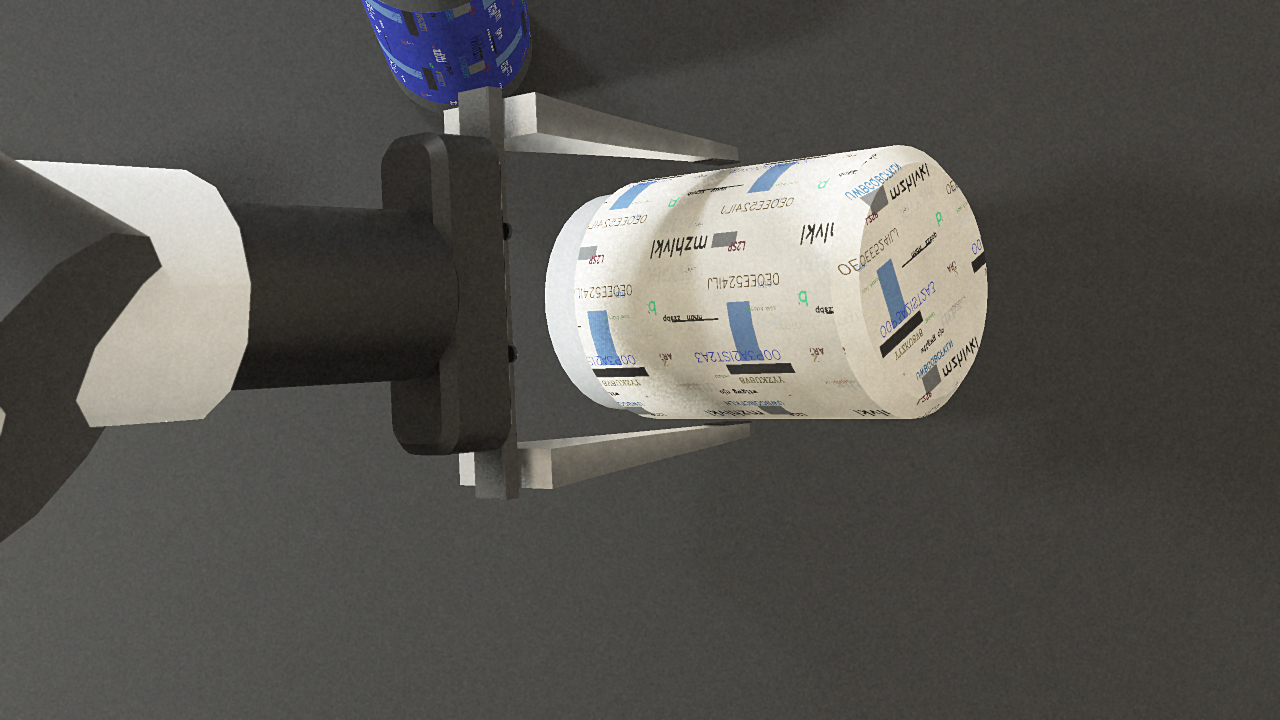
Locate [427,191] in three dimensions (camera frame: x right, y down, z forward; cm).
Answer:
(-5.6, -4.5, 41.6)

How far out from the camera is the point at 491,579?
0.637 meters

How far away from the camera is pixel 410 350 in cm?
39.9

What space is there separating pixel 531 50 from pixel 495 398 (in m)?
0.288

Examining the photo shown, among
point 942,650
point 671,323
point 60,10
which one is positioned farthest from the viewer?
point 60,10

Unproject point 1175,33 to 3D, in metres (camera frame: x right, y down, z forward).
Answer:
(0.233, -0.142, 0.680)

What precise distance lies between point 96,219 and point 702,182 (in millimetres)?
250

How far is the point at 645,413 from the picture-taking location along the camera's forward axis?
552mm

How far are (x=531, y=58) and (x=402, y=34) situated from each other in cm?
10.0

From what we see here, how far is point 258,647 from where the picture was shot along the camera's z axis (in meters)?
0.632

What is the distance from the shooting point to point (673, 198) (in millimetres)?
521

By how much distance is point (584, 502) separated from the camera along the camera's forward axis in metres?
0.643

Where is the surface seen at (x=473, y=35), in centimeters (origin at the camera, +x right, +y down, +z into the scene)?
(-6.3, -12.2, 58.9)

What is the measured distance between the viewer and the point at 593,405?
25.59 inches

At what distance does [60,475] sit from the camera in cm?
34.3

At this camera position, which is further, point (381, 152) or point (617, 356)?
point (381, 152)

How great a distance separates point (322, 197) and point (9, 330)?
385mm

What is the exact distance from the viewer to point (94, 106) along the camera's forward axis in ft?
2.198

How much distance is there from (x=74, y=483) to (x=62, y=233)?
0.374 m

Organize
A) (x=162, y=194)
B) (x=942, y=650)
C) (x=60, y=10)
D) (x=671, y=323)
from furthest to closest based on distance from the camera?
(x=60, y=10)
(x=942, y=650)
(x=671, y=323)
(x=162, y=194)

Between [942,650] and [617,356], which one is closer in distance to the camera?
[617,356]

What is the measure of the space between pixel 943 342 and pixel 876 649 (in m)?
0.185

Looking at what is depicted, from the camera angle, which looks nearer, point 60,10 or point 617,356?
point 617,356
